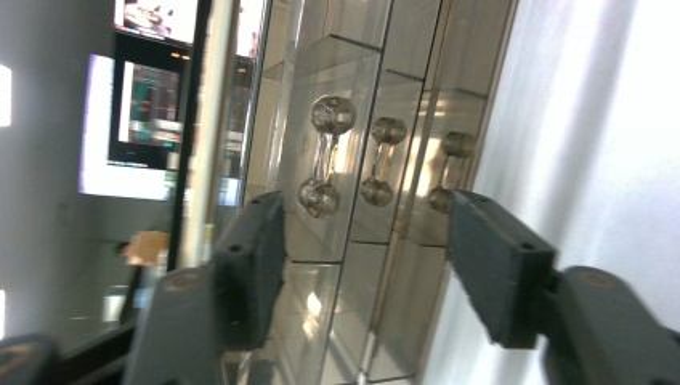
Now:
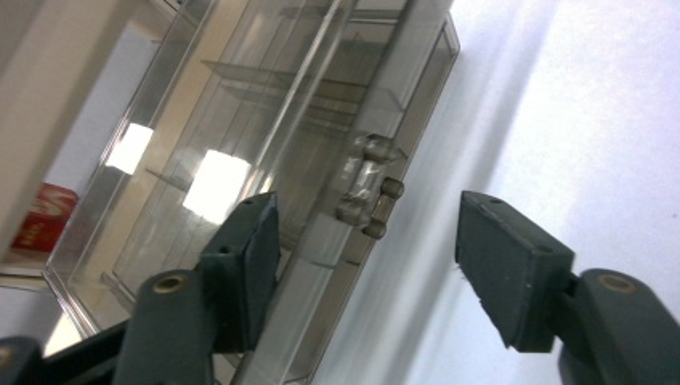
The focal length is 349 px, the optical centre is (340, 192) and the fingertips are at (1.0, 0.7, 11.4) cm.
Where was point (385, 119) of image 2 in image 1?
[352, 70]
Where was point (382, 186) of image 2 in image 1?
[446, 147]
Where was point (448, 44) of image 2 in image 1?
out of view
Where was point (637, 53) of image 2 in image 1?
out of view
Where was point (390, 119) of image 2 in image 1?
[363, 67]
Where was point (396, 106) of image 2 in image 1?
[365, 48]
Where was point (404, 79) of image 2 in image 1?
[372, 13]
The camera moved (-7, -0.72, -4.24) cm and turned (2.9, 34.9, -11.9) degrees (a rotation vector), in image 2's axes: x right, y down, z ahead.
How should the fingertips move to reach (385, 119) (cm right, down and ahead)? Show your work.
Match in image 1: (352, 70)
Lens distortion: small
With the camera's turn undone = (352, 70) rotated by (-2.9, -34.9, 11.9) degrees = (148, 53)
Disparity in x = 148 - 385 = -237 px
Pixels from centre = 148 - 340 = -192 px
Depth = (focal length * move right - pixels from centre * move ahead) / disparity = (349 * (-7) - (-192) * (-4.24)) / (-237) = (-2443 - 814.08) / (-237) = -3257.08 / (-237) = 13.7 cm
Right of the camera = (x - centre x) * depth / focal length = (385 - 340) * 13.7 / 349 = 1.8 cm
Down from the camera = (y - centre y) * depth / focal length = (119 - 192) * 13.7 / 349 = -2.9 cm
From the fingertips = (right, down, depth) - fingertips = (1.8, -2.9, 13.7) - (1.0, 0.7, 11.4) = (0.8, -3.6, 2.3) cm
Would the fingertips close on that exact spot? no
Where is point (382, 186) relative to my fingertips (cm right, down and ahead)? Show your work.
Match in image 1: (446, 147)
Lens distortion: small
With the camera's turn undone = (446, 147) rotated by (-2.9, -34.9, 11.9) degrees = (233, 165)
Disparity in x = 233 - 382 = -149 px
Pixels from centre = 233 - 340 = -107 px
Depth = (focal length * move right - pixels from centre * move ahead) / disparity = (349 * (-7) - (-107) * (-4.24)) / (-149) = (-2443 - 453.68) / (-149) = -2896.68 / (-149) = 19.4 cm
Right of the camera = (x - centre x) * depth / focal length = (382 - 340) * 19.4 / 349 = 2.3 cm
Down from the camera = (y - centre y) * depth / focal length = (186 - 192) * 19.4 / 349 = -0.3 cm
From the fingertips = (right, down, depth) - fingertips = (2.3, -0.3, 19.4) - (1.0, 0.7, 11.4) = (1.3, -1.0, 8.0) cm
Would the fingertips close on that exact spot? no
